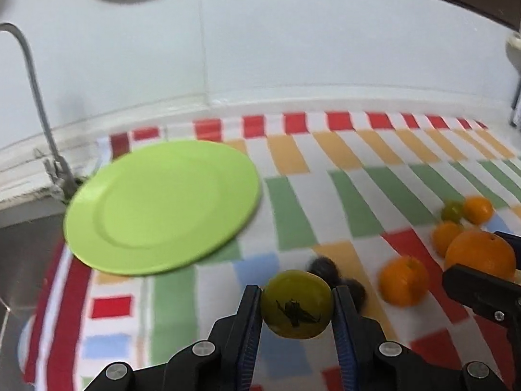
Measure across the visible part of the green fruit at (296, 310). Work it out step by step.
Real span ≈ 2.7 cm
Endpoints: (296, 270), (296, 338)
Span in pixels = 338 − 270 = 68 px
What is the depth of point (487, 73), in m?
0.497
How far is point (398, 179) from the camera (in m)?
0.352
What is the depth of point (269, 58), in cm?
39.1
